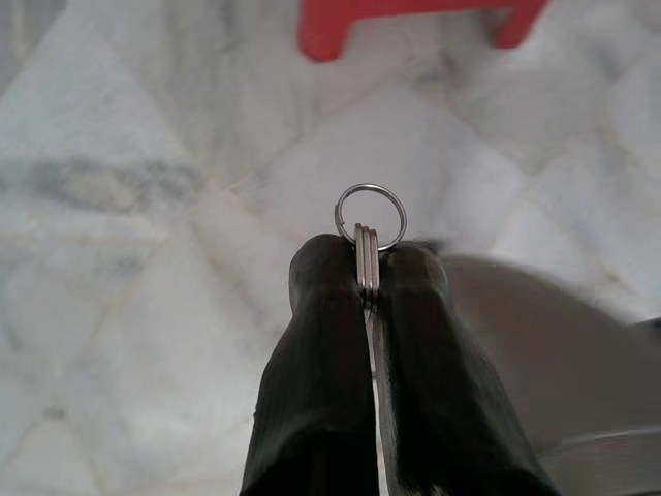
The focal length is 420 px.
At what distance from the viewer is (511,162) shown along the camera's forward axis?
63.0cm

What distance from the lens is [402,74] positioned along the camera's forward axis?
0.619m

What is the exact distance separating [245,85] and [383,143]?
0.725 ft

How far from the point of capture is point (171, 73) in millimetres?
615

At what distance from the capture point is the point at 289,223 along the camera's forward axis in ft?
2.044

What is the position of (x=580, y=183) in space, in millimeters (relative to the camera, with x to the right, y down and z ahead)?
(380, -97, 636)

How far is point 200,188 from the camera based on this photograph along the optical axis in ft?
2.038

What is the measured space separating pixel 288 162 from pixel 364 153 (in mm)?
112

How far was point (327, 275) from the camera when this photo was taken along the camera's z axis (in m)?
0.079

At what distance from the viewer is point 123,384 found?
0.636m

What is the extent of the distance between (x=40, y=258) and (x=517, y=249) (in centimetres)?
72.1

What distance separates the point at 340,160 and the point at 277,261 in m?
0.177

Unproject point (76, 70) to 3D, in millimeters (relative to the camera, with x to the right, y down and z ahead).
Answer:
(-377, -260, 614)

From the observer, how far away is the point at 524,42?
0.627 m

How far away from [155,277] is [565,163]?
644 mm

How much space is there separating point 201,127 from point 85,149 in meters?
0.177

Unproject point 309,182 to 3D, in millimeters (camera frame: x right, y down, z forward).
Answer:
(-34, -95, 621)

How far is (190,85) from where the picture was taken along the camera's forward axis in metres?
0.616
